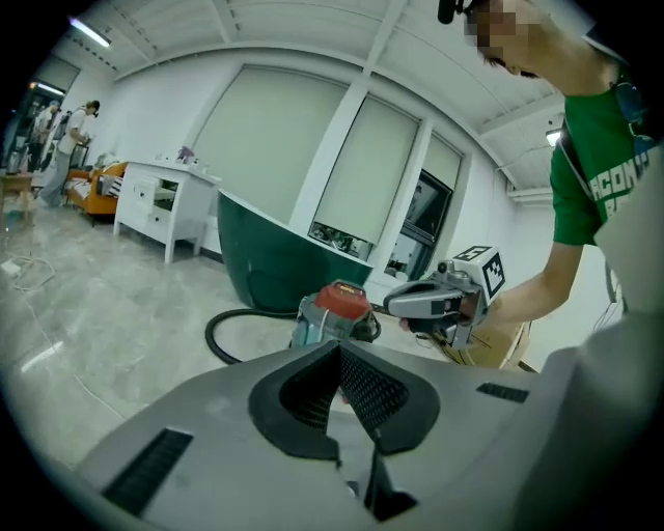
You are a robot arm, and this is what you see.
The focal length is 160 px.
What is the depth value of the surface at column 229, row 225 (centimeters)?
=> 74.3
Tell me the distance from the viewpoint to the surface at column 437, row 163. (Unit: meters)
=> 1.689
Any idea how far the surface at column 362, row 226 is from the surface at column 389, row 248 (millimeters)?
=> 387
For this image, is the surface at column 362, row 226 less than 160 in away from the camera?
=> Yes
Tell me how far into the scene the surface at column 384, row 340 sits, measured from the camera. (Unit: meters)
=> 1.189
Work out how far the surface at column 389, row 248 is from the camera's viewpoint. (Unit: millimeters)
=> 1642
